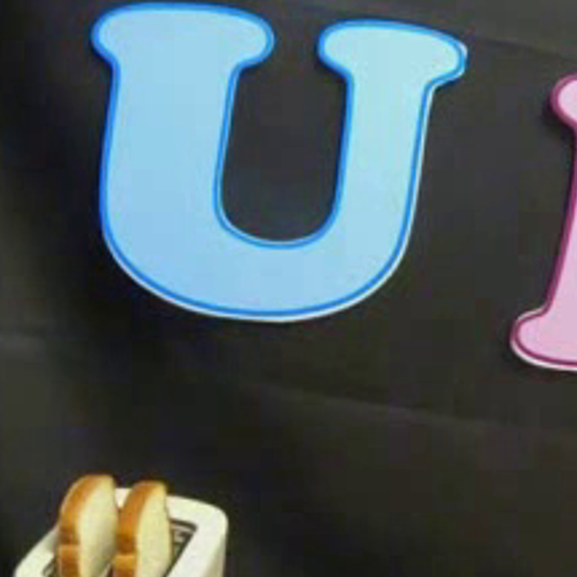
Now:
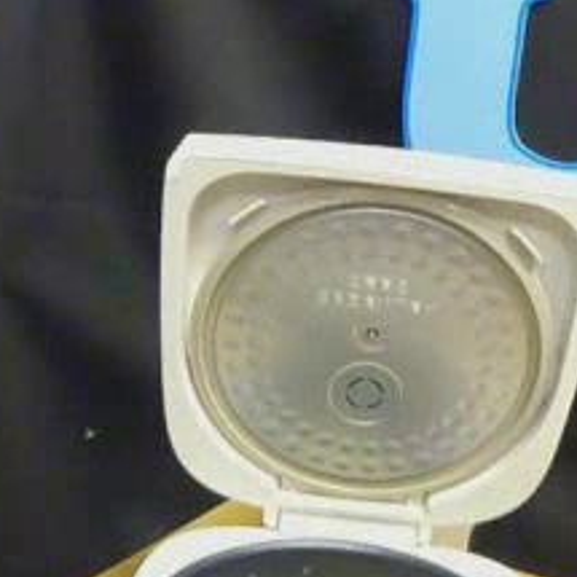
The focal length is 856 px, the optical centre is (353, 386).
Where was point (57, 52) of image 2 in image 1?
out of view
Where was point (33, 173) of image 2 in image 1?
out of view
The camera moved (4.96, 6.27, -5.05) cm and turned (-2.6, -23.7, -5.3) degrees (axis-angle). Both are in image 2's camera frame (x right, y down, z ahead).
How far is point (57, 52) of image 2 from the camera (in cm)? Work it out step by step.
In image 1: out of view, so can't triangulate
Depth by eye ≈ 88.2 cm
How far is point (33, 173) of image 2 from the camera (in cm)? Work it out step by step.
In image 1: out of view, so can't triangulate
Depth by eye ≈ 92.3 cm
